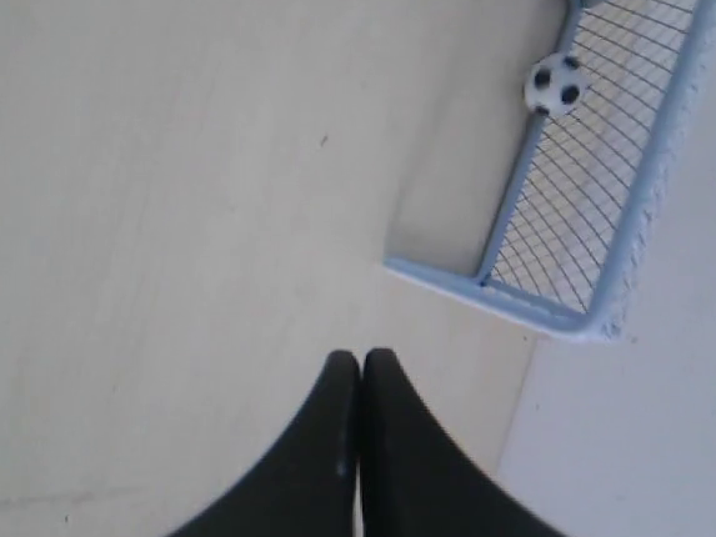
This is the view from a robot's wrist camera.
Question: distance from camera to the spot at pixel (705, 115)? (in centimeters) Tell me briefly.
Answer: Depth: 40.4 centimeters.

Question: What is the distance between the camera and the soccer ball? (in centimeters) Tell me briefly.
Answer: Looks like 37.3 centimeters.

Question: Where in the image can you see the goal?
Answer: (495, 295)

